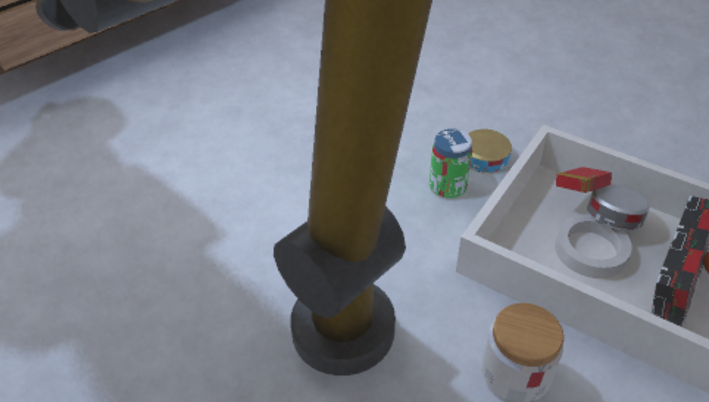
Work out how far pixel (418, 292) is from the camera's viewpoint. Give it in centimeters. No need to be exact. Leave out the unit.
87
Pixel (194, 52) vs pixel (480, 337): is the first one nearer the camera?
nope
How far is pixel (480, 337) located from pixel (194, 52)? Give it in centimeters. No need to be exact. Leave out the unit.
88
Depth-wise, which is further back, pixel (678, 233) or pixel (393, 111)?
pixel (678, 233)
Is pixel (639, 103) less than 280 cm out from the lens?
yep
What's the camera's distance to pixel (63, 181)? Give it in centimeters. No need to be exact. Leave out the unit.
105
